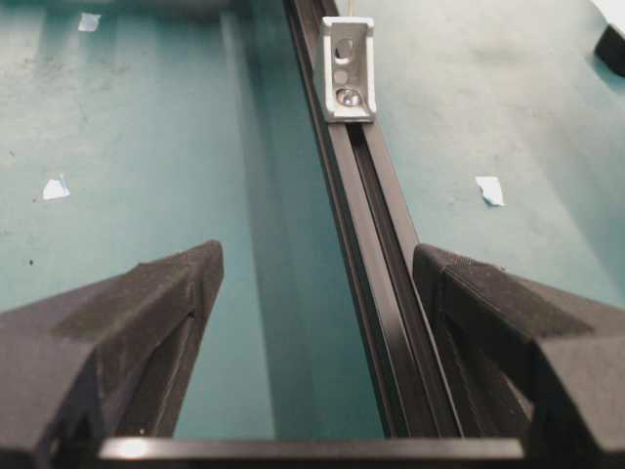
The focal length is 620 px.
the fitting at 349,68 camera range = 9.3 inches
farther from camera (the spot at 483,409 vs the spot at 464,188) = The spot at 464,188
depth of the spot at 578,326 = 3.8 inches
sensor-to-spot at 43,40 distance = 12.1 inches
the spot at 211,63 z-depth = 12.2 inches
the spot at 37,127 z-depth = 10.3 inches
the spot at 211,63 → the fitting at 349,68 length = 3.9 inches
